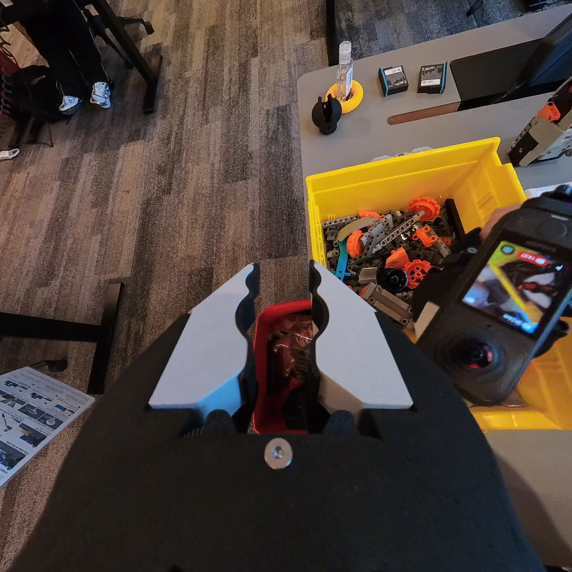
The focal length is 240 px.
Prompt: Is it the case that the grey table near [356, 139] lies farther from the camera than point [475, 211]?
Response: Yes.

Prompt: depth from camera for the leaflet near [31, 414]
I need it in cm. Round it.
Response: 78 centimetres.

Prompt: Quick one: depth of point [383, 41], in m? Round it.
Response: 1.44 metres.

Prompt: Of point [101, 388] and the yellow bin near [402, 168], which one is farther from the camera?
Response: Point [101, 388].

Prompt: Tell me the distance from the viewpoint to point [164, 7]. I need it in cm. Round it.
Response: 207 centimetres.

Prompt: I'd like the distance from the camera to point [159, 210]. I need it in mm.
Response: 1427 millimetres.

